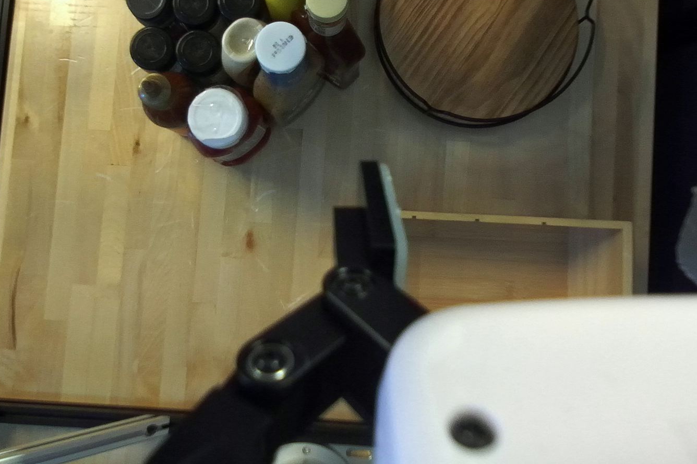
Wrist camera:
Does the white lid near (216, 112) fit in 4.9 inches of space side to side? yes
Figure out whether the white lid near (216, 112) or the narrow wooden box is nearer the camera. white lid
